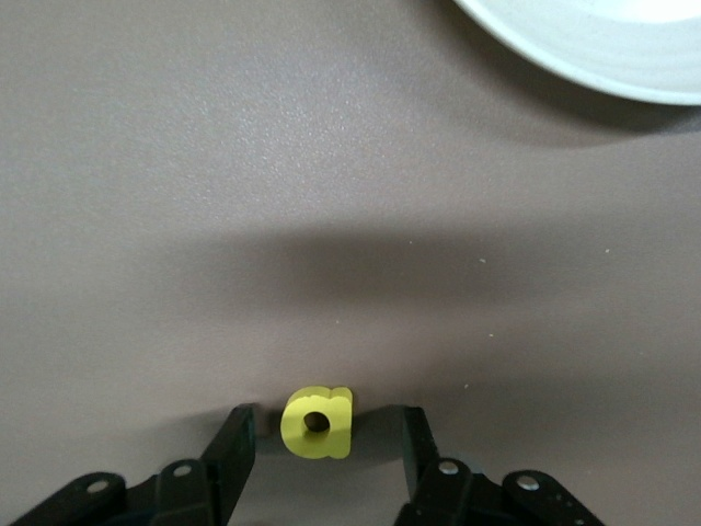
Q1. Is a cream plate visible?
A1. yes

